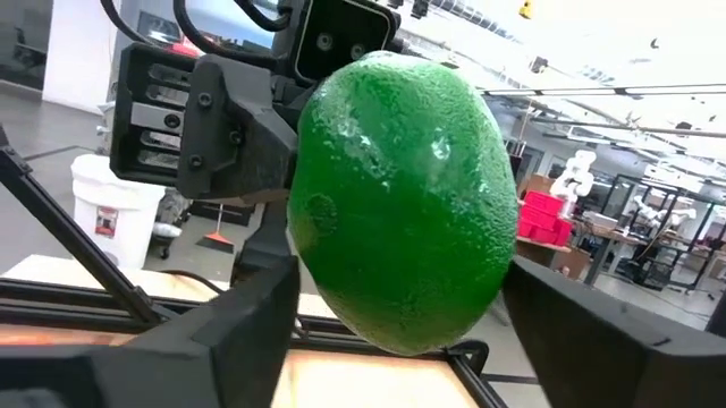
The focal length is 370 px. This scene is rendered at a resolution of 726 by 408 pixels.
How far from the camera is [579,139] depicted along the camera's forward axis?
5064mm

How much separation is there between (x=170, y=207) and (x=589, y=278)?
12.093ft

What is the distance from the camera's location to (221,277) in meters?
2.413

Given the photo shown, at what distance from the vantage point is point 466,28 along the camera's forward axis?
185.78 inches

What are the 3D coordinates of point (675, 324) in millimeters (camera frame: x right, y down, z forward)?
(55, 21, 64)

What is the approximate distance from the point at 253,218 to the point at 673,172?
545.1cm

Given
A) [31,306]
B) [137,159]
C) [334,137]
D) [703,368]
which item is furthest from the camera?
[31,306]

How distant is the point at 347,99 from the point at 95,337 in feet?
1.831

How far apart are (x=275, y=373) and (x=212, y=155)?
98 millimetres

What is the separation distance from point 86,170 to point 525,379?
2.798 m

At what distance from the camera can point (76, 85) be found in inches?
179.38

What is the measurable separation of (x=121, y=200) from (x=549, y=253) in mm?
3211

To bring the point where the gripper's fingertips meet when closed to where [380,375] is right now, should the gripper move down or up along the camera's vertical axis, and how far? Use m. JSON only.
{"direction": "down", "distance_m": 0.250}

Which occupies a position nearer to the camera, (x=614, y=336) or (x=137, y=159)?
(x=614, y=336)

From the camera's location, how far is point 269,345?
81 millimetres

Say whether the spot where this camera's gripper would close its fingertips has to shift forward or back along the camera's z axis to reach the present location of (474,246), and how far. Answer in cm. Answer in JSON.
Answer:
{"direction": "back", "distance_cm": 2.6}

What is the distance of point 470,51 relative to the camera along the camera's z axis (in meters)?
4.807

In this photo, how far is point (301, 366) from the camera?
0.542 meters

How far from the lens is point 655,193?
471.9 cm

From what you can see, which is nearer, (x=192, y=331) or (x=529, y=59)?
(x=192, y=331)

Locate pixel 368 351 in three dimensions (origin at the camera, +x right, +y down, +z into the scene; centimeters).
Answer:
(0.6, 24.6, 61.7)

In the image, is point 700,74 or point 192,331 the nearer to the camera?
point 192,331

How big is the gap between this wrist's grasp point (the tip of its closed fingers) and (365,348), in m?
0.552

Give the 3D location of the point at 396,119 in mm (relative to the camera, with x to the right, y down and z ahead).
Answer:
(7, -20, 84)

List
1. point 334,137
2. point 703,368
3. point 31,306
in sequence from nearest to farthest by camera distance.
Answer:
1. point 703,368
2. point 334,137
3. point 31,306

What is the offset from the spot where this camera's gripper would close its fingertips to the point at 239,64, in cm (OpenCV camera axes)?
(-6.1, -7.7, 4.0)

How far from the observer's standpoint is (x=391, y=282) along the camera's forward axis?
3.36 inches
